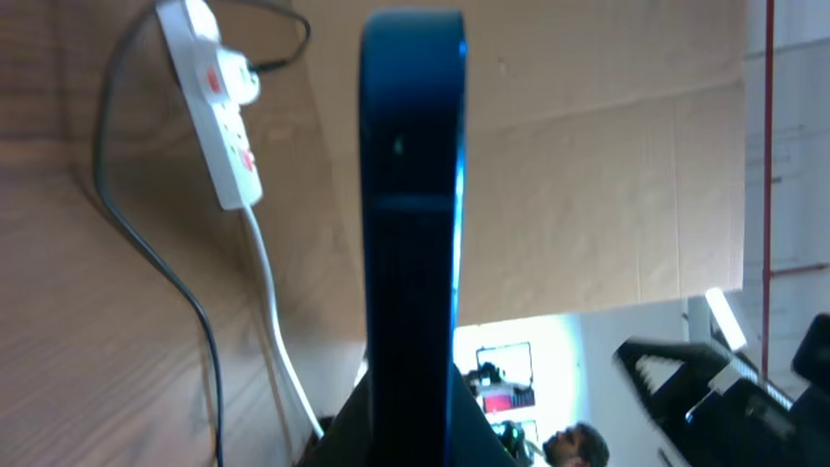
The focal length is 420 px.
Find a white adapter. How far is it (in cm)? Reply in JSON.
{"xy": [221, 86], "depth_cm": 38.0}
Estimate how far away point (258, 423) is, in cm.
43.1
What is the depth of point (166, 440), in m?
0.30
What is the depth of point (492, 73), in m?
0.77
